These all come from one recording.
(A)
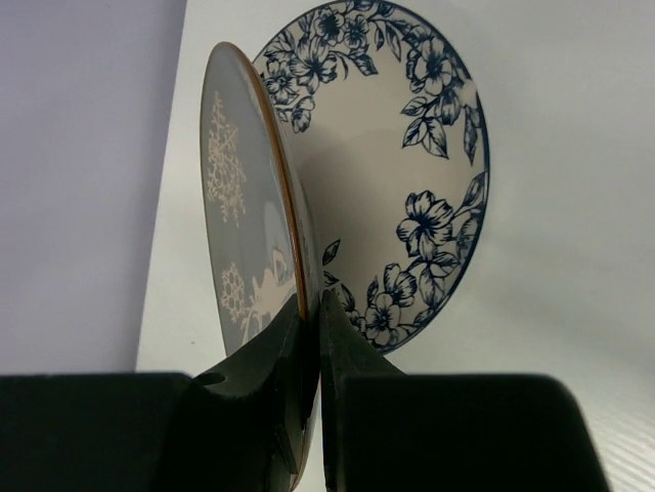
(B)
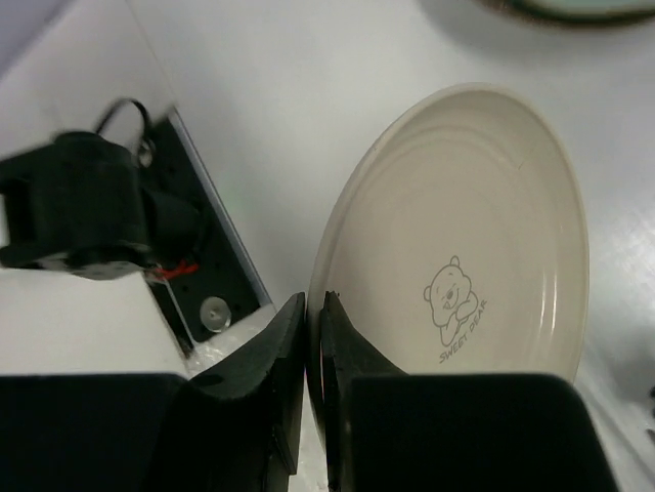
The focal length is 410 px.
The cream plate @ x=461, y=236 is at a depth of one hundred eighty millimetres.
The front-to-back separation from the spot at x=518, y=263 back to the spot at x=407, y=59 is eighty-seven millimetres.
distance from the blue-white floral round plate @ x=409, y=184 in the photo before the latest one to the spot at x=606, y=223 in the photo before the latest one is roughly ninety-one millimetres
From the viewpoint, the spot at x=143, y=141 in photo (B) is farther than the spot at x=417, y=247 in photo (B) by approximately two hundred eleven millimetres.
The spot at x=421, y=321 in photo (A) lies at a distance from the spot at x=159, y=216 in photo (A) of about three hundred forty-two millimetres.
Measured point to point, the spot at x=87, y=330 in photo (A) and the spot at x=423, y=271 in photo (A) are four hundred twenty-four millimetres apart.
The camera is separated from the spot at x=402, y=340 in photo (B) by one hundred sixty-eight millimetres.
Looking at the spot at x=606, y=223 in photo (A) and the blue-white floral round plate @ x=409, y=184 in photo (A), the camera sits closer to the spot at x=606, y=223 in photo (A).
